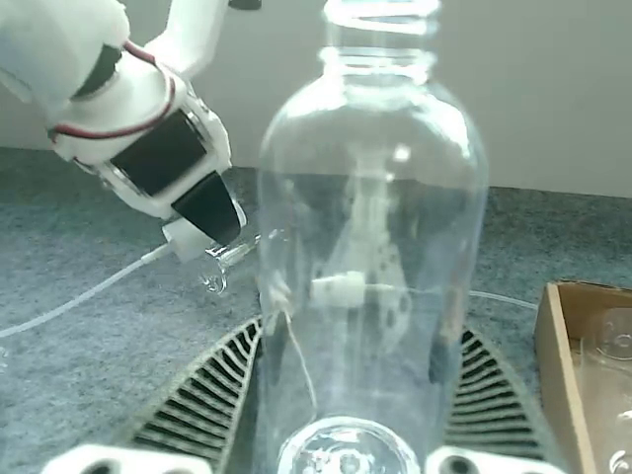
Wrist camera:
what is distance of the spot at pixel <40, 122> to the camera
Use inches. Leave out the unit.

21.1

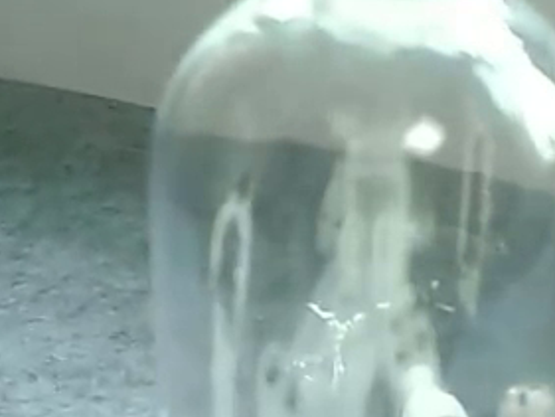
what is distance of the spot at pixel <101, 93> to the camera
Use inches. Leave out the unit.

23.4

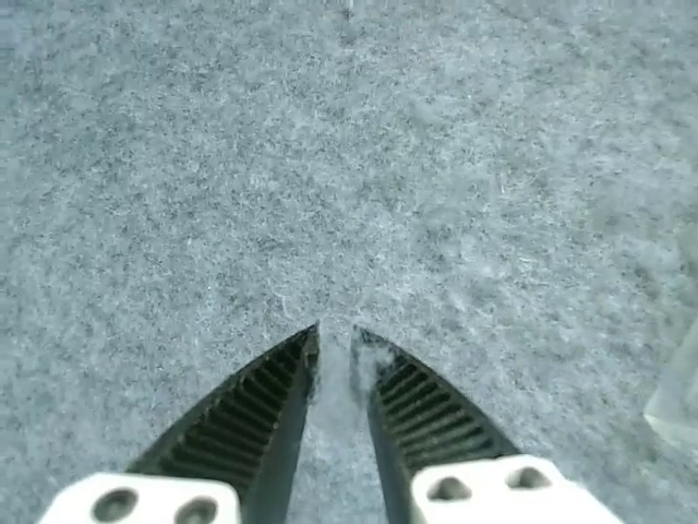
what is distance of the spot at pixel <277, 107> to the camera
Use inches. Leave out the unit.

7.8

